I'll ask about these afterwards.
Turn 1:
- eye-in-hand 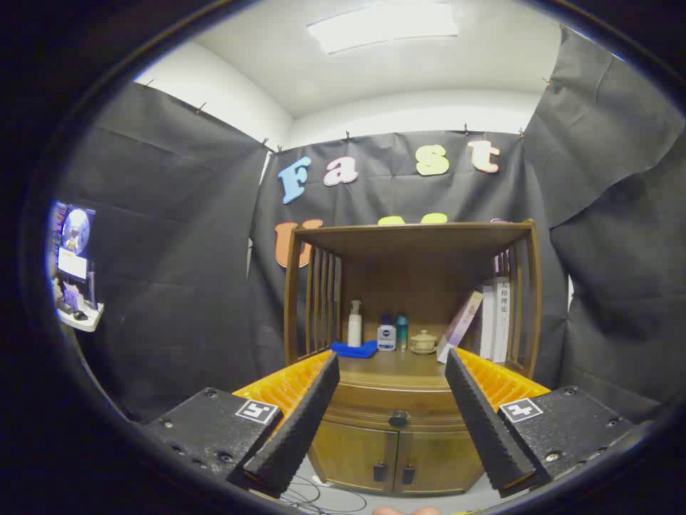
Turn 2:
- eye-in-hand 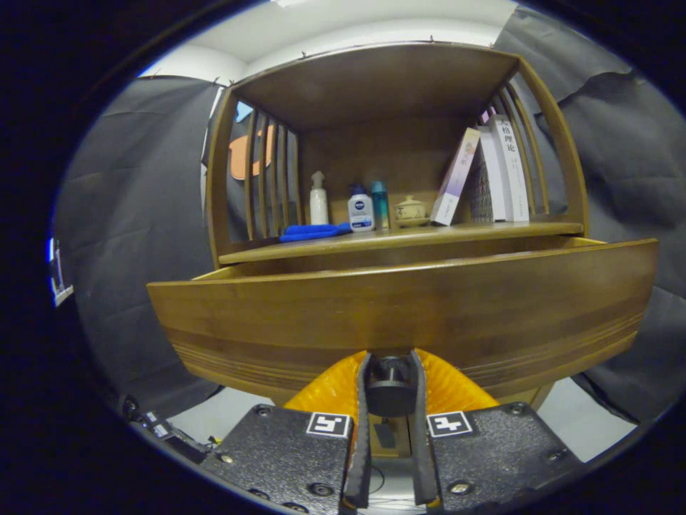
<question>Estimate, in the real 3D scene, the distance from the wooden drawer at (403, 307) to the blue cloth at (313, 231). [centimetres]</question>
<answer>39.3 cm</answer>
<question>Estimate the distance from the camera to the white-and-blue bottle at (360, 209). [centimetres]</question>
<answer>55.7 cm</answer>
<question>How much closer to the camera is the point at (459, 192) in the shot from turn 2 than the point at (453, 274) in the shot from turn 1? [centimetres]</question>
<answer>34.0 cm</answer>
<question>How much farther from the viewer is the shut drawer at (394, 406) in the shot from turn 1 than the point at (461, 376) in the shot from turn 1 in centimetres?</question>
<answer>27.0 cm</answer>
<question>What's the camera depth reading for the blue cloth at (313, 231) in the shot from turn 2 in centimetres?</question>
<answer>49.5 cm</answer>
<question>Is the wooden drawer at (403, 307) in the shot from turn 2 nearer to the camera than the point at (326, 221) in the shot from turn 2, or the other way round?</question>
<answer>the wooden drawer at (403, 307) in the shot from turn 2</answer>
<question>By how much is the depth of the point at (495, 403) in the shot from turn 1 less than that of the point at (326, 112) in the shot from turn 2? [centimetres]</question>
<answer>41.2 cm</answer>
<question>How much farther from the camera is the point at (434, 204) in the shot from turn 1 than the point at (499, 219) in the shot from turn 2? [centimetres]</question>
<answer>74.5 cm</answer>
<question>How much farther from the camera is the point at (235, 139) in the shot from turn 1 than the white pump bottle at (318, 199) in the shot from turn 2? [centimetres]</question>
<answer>70.3 cm</answer>
